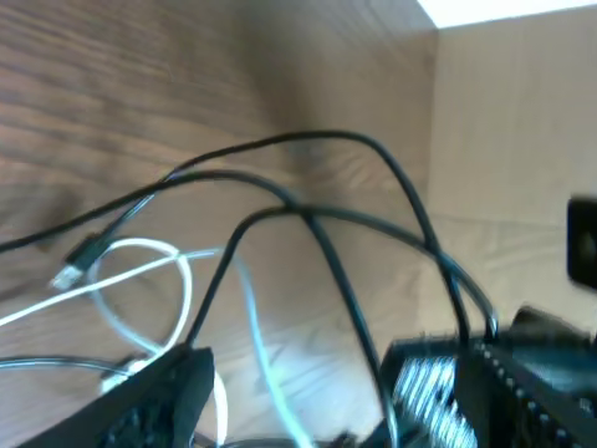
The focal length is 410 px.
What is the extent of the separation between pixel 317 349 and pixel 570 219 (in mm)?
419

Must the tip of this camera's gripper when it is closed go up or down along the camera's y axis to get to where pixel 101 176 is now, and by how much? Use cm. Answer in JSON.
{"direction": "up", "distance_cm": 6.5}

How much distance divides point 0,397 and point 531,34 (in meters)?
0.93

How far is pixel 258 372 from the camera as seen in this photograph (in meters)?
0.43

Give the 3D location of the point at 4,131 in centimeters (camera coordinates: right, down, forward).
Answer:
(-15.6, -4.9, 22.9)

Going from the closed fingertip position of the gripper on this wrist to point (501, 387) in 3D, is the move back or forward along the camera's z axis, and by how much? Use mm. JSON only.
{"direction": "back", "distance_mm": 20}

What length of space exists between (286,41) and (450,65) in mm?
559

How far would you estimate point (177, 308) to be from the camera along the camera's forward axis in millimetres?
336

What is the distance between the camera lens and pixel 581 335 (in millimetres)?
147

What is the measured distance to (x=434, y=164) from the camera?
880 millimetres

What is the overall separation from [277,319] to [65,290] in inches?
9.30

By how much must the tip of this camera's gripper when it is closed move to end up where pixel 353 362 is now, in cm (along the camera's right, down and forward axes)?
(8.1, 18.9, 54.7)

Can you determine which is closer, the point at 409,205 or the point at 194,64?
the point at 194,64

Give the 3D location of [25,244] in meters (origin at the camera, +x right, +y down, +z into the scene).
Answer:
(-0.153, 0.012, 0.241)

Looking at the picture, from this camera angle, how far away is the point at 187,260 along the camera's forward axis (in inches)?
13.38

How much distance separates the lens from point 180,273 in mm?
336

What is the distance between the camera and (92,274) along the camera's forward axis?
10.87 inches

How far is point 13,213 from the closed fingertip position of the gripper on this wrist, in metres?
0.22

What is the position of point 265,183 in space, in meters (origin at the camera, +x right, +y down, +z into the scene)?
(-0.032, -0.041, 0.415)

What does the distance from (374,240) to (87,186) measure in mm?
478

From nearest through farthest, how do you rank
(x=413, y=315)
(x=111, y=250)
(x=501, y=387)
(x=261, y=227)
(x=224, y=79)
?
(x=501, y=387) → (x=111, y=250) → (x=224, y=79) → (x=261, y=227) → (x=413, y=315)

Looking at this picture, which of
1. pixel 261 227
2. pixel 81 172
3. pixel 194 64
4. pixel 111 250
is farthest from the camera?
pixel 261 227

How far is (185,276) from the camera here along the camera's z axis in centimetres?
34.0

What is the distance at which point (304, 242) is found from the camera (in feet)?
1.59

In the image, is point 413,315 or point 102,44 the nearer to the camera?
point 102,44

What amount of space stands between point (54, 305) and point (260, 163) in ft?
0.70

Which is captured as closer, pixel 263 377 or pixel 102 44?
pixel 102 44
